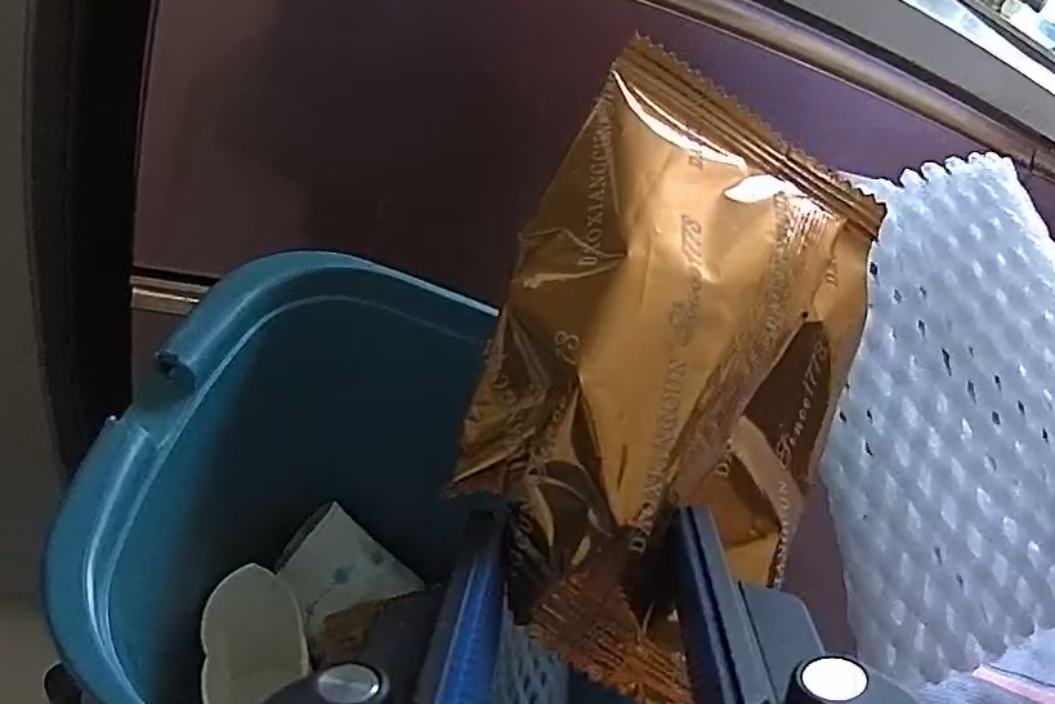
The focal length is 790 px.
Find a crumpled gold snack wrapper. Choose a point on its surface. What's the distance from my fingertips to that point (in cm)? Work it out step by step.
Where the fingertips would meet: at (585, 535), depth ≈ 13.1 cm
Crumpled gold snack wrapper: at (670, 348), depth ≈ 12.5 cm
Ahead = object depth − fingertip depth = 12.5 − 13.1 = -0.6 cm
Right of the fingertips ≈ 1.3 cm
Down from the fingertips ≈ -3.2 cm
Straight-line distance = √(ahead² + right² + down²) = √((-0.6)² + 1.3² + (-3.2)²) = 3.5 cm
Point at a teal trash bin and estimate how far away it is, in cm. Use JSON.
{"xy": [168, 516], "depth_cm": 22.7}
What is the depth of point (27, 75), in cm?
32.0
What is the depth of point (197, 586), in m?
0.280
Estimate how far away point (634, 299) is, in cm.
12.6
